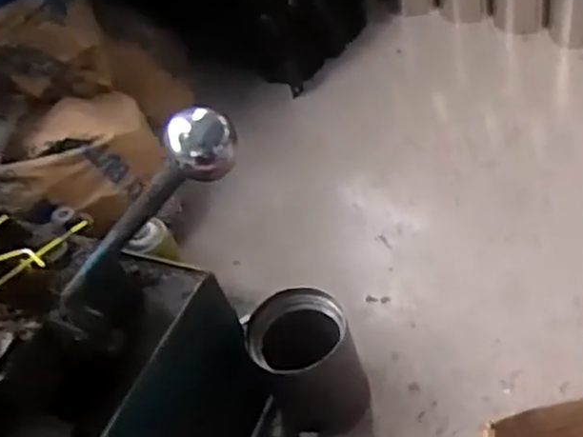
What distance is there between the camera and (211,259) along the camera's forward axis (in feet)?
3.778

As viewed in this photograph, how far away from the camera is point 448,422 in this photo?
2.873 ft

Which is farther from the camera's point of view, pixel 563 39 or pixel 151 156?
pixel 563 39

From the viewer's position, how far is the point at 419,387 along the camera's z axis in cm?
92.6

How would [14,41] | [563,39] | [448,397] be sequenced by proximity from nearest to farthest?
1. [448,397]
2. [14,41]
3. [563,39]

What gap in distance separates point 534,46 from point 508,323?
0.671 m

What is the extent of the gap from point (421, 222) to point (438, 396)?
311 mm

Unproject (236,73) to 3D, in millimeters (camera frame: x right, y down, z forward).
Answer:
(-89, -263, 1388)

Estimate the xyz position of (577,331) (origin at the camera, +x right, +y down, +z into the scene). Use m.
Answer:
(0.398, 0.157, 0.925)

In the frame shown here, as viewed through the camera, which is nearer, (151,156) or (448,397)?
(448,397)

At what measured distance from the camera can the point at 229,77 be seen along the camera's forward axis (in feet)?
4.566

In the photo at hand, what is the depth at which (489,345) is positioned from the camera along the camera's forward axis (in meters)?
0.952

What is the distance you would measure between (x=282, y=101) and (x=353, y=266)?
16.27 inches

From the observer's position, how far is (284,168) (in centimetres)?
126.0

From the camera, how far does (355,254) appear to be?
110.5cm

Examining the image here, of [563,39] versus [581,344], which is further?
[563,39]

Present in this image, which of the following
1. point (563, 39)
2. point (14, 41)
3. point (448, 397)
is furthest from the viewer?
point (563, 39)

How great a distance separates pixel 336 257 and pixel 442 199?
7.77 inches

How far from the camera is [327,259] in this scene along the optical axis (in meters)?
1.114

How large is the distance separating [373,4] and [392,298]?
740mm

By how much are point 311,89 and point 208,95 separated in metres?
0.188

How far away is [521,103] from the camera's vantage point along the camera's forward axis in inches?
56.88

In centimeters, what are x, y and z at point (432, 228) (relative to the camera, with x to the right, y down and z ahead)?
(22.3, 1.6, 110.4)
